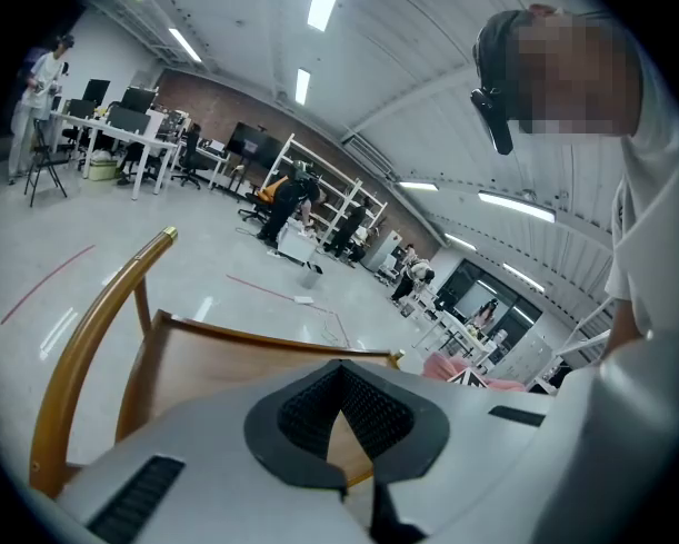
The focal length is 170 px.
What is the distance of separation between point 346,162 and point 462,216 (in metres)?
3.43

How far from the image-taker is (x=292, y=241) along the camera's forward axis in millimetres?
2343

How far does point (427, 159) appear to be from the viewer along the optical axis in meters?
2.77

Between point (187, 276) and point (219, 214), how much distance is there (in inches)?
70.75

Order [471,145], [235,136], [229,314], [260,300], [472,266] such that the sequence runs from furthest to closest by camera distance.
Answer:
1. [472,266]
2. [235,136]
3. [471,145]
4. [260,300]
5. [229,314]

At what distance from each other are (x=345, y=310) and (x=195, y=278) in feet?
5.54

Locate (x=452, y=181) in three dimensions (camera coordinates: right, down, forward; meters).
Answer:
(2.275, -1.832, 2.826)

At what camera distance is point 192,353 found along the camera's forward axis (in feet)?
0.70

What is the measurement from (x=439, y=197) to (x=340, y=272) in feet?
10.54

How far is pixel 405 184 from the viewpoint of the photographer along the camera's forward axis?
11.914 ft

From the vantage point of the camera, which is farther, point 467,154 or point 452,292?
point 452,292

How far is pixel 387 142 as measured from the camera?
3.06m

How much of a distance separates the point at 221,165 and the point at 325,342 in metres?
4.79

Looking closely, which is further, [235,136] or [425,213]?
[425,213]

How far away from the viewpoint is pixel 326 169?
13.486 feet

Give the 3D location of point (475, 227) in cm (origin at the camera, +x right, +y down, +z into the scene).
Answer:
(359.7, -121.4, 374.2)

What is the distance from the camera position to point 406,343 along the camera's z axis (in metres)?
2.39

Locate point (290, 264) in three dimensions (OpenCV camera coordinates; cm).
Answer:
(-70.7, -11.5, 238.2)

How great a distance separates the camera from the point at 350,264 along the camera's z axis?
4488mm

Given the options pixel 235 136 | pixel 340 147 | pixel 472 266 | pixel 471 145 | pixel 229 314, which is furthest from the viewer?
pixel 472 266

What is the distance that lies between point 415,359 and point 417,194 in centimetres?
445.4

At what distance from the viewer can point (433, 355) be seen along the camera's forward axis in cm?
114.0
